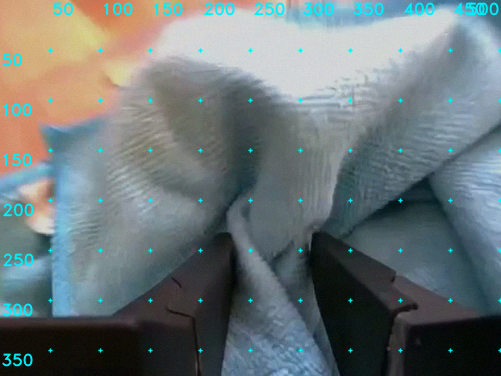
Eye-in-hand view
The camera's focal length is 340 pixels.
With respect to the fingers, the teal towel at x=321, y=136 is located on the right.
